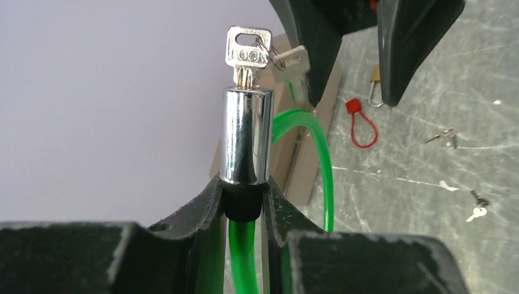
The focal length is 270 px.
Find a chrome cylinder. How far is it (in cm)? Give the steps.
Position in the image: (249, 103)
Opposite edges: (243, 185), (249, 89)
Apparent span = √((249 − 243)² + (185 − 89)²) = 96 px
Actual span ≈ 3.9 cm
Depth = focal length × actual span ÷ apparent span = 270 × 3.9 ÷ 96 = 11.0 cm
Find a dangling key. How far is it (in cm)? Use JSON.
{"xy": [294, 57], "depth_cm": 11.9}
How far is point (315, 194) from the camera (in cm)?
69.7
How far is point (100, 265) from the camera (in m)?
0.031
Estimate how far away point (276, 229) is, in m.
0.074
